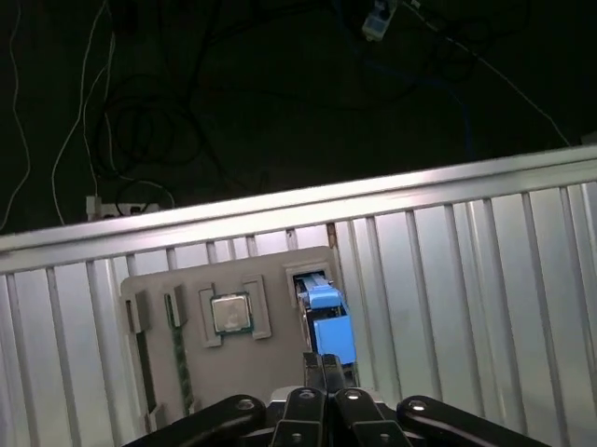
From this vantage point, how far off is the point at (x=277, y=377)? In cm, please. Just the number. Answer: 35.3
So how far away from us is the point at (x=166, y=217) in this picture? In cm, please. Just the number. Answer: 36.1
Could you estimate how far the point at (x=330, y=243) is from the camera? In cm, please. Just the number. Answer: 36.9
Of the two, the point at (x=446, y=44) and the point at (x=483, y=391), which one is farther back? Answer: point at (x=446, y=44)
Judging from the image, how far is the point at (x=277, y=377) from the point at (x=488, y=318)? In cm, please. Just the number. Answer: 21.7
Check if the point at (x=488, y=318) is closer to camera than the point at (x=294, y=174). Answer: Yes
